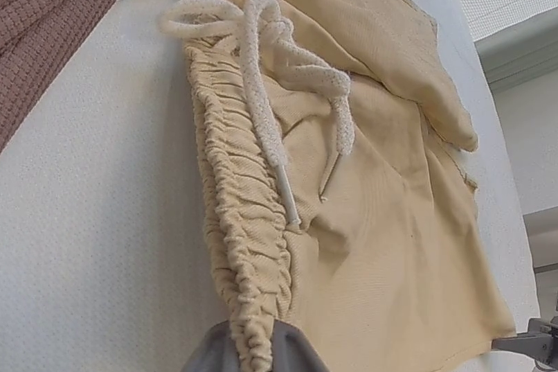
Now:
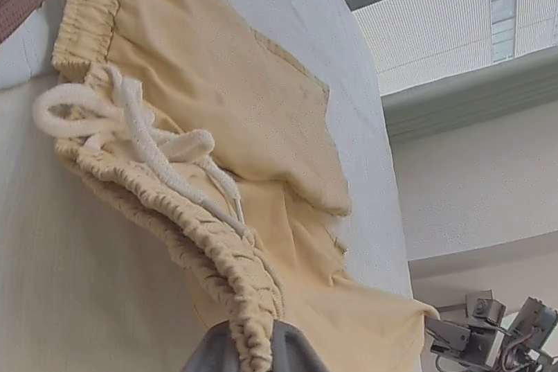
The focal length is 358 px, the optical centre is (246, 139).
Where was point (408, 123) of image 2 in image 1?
[499, 74]
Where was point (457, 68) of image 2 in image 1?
[542, 8]
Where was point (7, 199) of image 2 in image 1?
[175, 93]
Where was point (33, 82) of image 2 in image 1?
out of view
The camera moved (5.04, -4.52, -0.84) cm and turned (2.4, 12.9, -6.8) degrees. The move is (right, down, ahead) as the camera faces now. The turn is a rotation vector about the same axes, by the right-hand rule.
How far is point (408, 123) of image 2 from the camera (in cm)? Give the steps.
Match in image 1: (499, 74)
Lens distortion: too large to triangulate
Estimated depth ≈ 202.8 cm
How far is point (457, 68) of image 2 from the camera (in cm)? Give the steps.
Match in image 1: (542, 8)
Lens distortion: too large to triangulate
Estimated depth ≈ 181.7 cm
